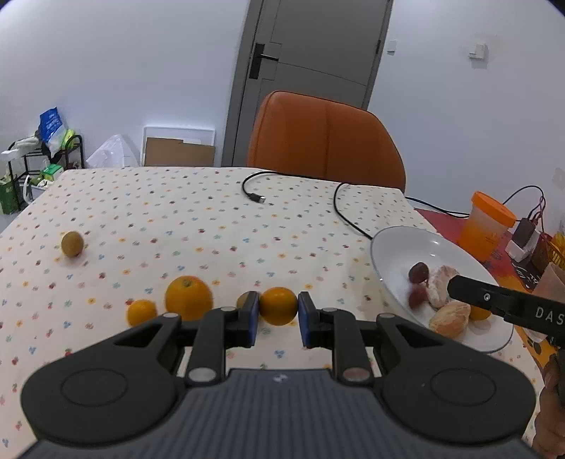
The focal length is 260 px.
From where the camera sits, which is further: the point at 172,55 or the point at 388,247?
the point at 172,55

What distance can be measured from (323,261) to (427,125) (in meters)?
1.16

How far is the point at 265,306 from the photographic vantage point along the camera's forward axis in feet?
0.45

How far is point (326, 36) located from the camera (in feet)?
4.12

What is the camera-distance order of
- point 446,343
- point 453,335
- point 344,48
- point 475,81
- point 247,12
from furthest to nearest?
point 344,48, point 247,12, point 475,81, point 453,335, point 446,343

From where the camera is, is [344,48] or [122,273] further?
[344,48]

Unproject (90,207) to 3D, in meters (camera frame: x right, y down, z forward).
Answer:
(-0.257, -0.038, 0.290)

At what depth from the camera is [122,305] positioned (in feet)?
0.61

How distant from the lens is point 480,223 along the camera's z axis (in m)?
0.37

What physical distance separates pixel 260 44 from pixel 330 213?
1.38 meters

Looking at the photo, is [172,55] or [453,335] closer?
[453,335]

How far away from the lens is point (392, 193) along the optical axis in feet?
1.74

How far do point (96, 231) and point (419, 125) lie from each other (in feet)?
4.51

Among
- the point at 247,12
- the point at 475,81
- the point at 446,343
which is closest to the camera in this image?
the point at 446,343

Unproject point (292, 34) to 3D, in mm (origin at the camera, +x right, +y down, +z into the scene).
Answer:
(78, -1199, 1227)

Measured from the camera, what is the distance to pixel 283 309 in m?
0.13

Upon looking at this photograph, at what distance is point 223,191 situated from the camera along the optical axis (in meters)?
0.39

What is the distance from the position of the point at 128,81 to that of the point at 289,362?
1.72 meters

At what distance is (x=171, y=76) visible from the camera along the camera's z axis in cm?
125.4

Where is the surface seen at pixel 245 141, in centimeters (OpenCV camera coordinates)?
(-21.4, -59.5, 158.0)

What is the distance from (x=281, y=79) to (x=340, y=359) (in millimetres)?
1645

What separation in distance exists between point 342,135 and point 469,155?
636 mm

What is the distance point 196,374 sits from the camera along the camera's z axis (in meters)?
0.06
